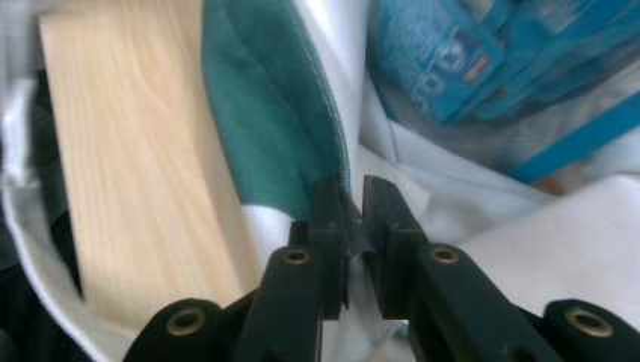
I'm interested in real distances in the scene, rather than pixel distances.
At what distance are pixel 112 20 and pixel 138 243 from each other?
144mm

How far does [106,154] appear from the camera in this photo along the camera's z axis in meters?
0.174

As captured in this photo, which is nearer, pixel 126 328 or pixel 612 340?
pixel 612 340

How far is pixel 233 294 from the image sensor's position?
156mm

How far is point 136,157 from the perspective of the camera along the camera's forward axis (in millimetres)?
175

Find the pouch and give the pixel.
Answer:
(483, 53)

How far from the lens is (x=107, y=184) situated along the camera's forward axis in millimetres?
169

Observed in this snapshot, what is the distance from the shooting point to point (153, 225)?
0.164m

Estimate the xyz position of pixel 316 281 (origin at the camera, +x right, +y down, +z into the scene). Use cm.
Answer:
(0.0, 1.9, 6.3)

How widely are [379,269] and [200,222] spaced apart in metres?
0.114

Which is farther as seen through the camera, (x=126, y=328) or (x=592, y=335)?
(x=126, y=328)

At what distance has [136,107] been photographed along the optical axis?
185 mm

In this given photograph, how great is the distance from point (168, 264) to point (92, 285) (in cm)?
3.4

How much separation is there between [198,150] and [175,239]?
0.049m

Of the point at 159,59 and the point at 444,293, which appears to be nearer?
the point at 444,293

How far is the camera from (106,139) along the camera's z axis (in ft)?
0.581

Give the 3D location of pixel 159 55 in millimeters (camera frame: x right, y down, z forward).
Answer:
(-96, -77, 197)

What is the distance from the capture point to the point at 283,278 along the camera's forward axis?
6.4 cm
